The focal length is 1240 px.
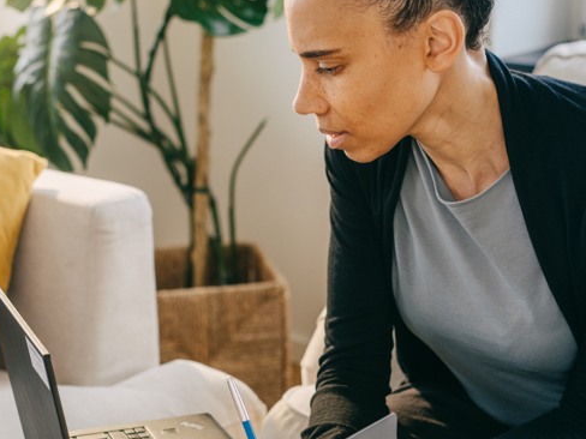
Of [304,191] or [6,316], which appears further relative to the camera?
[304,191]

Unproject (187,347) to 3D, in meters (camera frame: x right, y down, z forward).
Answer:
(-0.20, 0.25, 2.40)

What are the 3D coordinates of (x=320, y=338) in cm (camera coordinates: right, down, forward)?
(4, 16, 167)

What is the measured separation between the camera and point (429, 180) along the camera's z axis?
1.35 meters

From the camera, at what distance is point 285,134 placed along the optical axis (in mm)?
2768

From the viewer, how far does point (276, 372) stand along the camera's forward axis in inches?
97.6

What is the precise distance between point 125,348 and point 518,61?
37.6 inches

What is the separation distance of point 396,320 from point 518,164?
0.85 ft

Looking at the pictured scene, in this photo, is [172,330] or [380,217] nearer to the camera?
[380,217]

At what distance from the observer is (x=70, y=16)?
2.22m

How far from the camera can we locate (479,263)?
132 cm

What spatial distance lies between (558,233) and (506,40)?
1.24 metres

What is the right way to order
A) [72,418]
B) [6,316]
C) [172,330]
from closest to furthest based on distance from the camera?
[6,316] < [72,418] < [172,330]

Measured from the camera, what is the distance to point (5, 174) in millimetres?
1828

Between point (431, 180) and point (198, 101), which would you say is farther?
point (198, 101)

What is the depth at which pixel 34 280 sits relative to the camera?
6.05 ft

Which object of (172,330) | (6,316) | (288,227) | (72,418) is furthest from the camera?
(288,227)

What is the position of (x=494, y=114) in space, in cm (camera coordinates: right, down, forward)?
(21, -11, 130)

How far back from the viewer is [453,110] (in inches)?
50.2

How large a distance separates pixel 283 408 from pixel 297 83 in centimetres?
118

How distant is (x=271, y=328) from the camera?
2.44 metres

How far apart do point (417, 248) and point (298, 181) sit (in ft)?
4.66

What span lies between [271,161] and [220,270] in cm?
37
